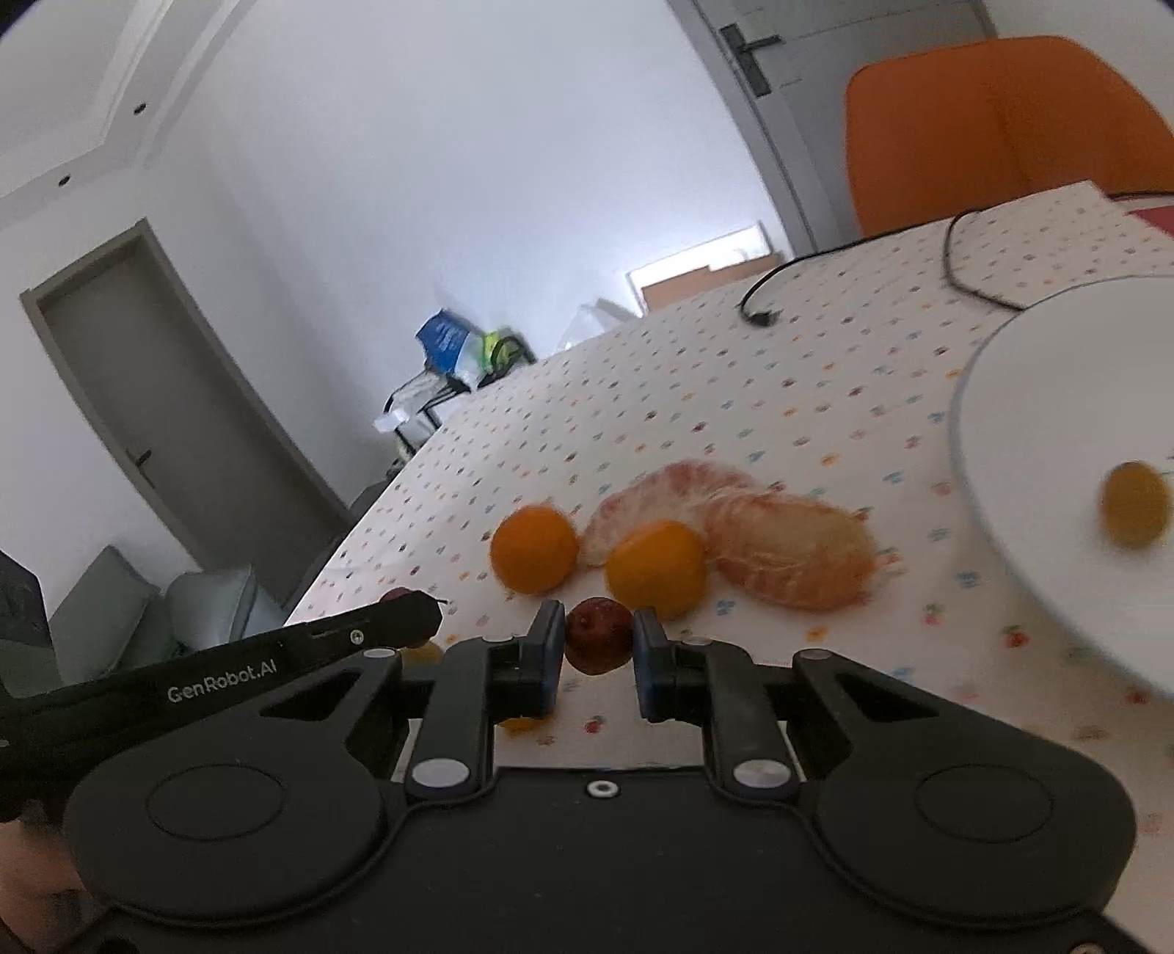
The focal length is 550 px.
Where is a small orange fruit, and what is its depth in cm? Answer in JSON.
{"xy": [536, 544], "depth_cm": 23.8}
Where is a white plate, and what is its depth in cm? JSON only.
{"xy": [1065, 395], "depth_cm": 15.1}
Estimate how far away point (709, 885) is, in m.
0.040
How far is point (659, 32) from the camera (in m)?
1.135
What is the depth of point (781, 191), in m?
1.354
